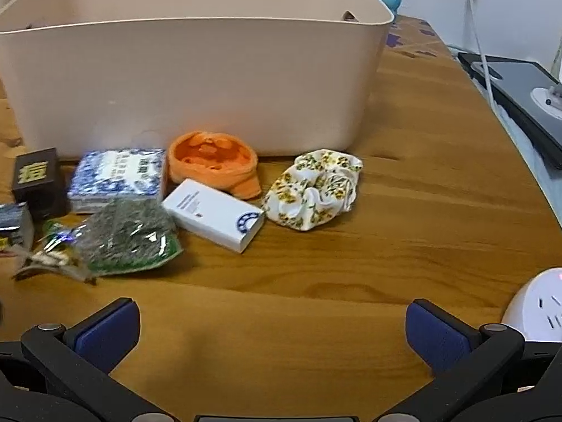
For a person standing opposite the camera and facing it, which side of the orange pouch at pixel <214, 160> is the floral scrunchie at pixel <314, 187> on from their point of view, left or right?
left
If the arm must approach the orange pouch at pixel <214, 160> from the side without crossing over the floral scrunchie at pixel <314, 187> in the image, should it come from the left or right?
left
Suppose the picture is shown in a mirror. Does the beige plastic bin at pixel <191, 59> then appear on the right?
yes
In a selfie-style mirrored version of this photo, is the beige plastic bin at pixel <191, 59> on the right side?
yes
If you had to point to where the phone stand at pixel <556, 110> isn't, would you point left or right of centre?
left
